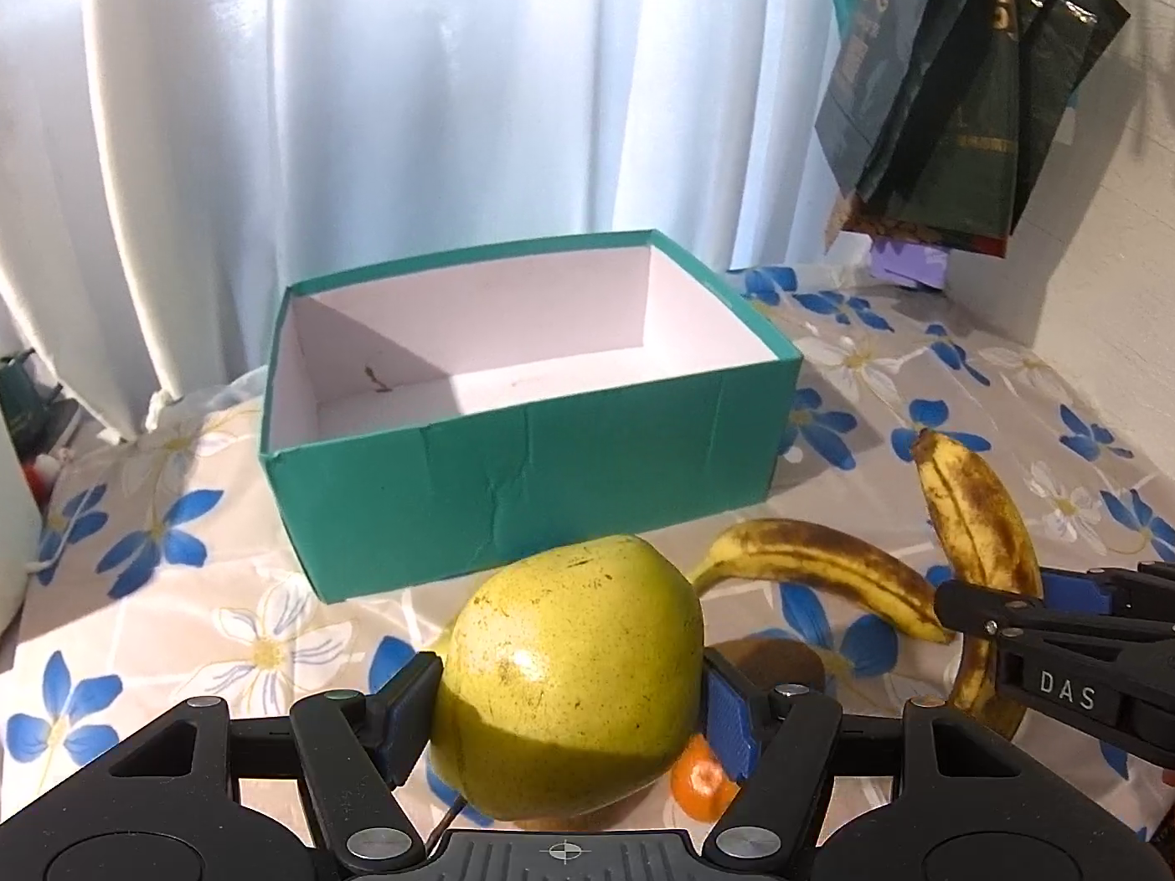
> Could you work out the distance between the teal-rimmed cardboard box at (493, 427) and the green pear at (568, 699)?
Around 192mm.
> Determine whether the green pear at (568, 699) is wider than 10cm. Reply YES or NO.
NO.
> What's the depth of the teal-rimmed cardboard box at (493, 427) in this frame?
Around 287mm.
